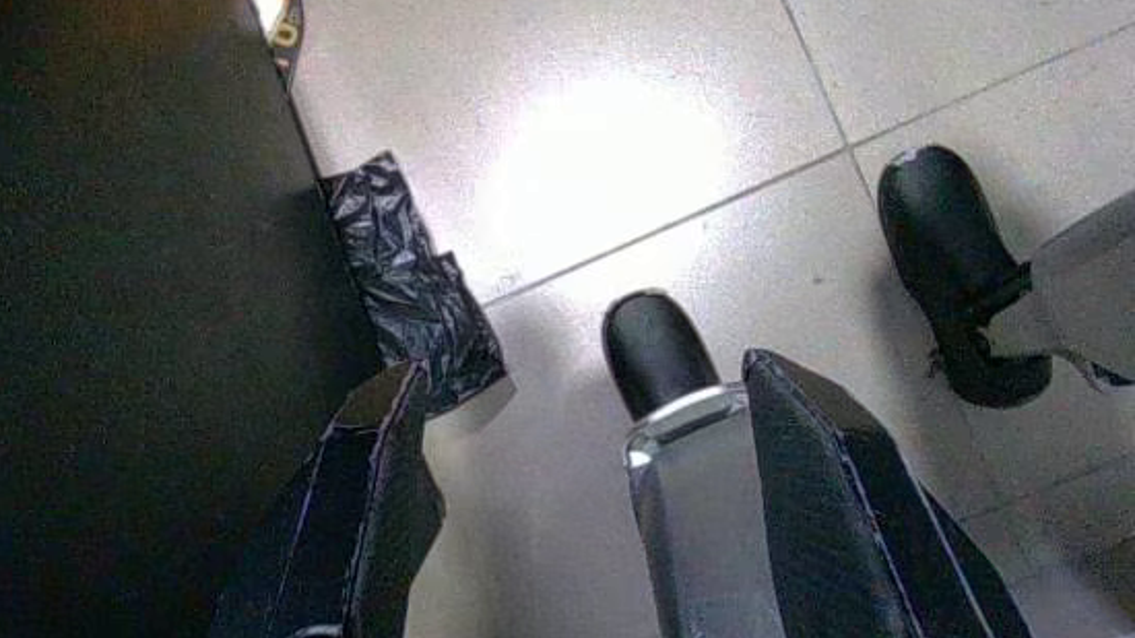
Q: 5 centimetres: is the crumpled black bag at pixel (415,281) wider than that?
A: Yes.
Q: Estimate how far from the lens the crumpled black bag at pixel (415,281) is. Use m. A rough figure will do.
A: About 0.66 metres.
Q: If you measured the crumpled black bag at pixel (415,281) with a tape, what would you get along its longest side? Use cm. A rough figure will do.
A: About 20 centimetres.
